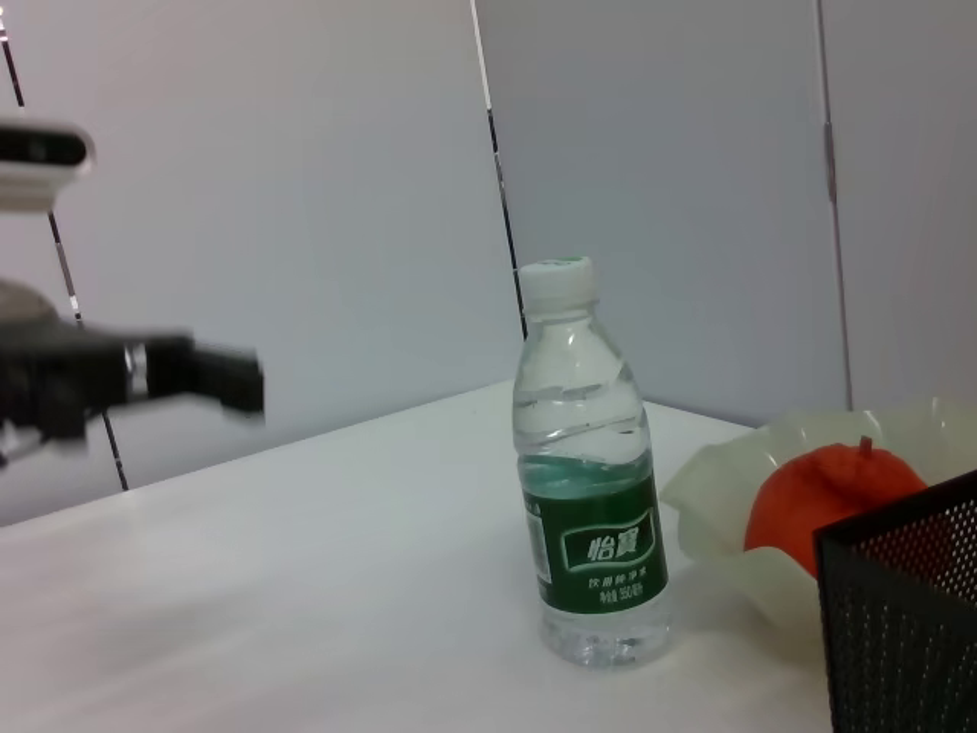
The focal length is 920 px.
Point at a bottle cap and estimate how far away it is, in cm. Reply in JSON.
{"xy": [557, 286], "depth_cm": 37.4}
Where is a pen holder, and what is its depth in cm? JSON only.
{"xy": [896, 694], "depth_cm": 24.3}
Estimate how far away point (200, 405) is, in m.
0.829
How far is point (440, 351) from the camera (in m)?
0.912
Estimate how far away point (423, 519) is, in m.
0.612
